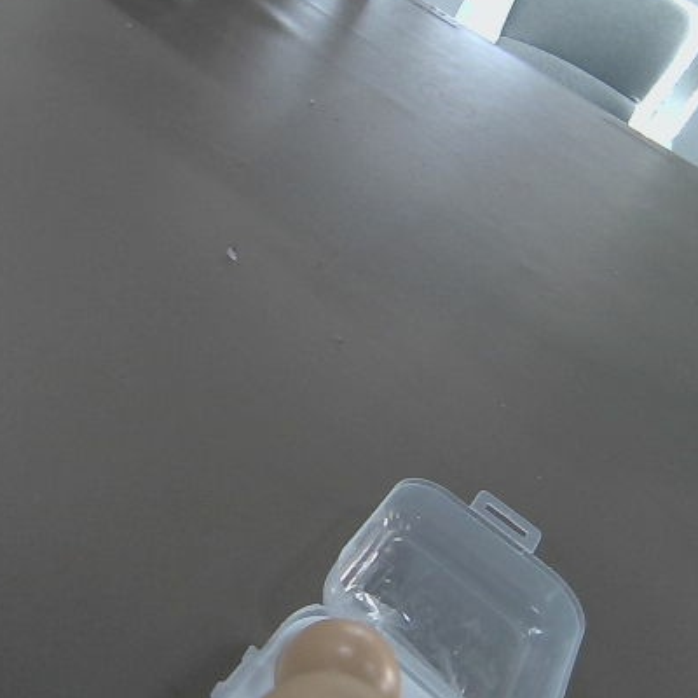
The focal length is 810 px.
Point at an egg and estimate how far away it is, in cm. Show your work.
Location: (346, 646)
Edge pixels: (287, 646), (400, 668)
Size in the image = √((400 − 287)² + (668 − 646)²) = 115 px
True size ≈ 3.8 cm
Distance = focal length × true size / size in the image = 810 × 3.8 / 115 = 26.8 cm
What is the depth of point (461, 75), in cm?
97.6
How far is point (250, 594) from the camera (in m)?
0.34
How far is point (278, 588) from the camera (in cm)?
34.8
